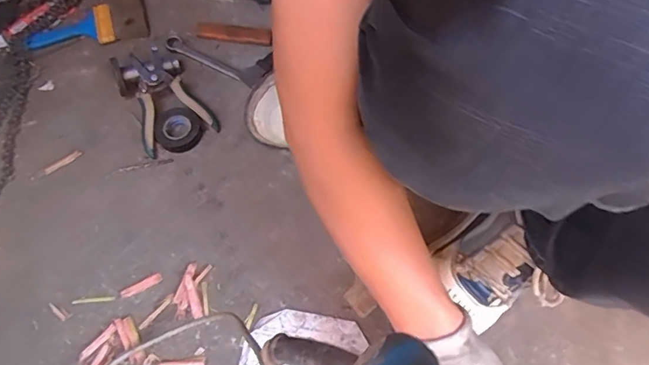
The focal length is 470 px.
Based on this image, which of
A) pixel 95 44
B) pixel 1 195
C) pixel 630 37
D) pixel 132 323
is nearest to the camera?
pixel 630 37

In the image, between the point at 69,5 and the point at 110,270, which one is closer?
the point at 110,270

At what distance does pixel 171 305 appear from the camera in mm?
550

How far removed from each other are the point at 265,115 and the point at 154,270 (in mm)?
235

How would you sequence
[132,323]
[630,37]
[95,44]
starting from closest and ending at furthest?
[630,37]
[132,323]
[95,44]

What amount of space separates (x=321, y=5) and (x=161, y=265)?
41.1cm

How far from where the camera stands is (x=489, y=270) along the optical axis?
475 mm

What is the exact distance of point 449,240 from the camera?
0.526 metres

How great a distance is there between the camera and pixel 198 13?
2.404 feet

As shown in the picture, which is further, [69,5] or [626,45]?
[69,5]

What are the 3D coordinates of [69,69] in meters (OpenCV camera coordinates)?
(-0.391, -0.173, 0.703)

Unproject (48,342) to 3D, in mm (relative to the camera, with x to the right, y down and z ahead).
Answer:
(-326, 189, 539)

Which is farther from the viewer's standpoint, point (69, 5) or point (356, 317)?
point (69, 5)

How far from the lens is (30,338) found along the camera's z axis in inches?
21.37

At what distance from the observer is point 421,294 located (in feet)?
1.300

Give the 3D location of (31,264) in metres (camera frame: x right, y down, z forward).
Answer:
(-0.368, 0.104, 0.574)

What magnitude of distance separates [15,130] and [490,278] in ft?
2.216

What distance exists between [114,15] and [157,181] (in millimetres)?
288

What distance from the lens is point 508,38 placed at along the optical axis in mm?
150

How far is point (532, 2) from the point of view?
14.7 cm

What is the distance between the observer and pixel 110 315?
1.795ft

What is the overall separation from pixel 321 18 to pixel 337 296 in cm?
36.3
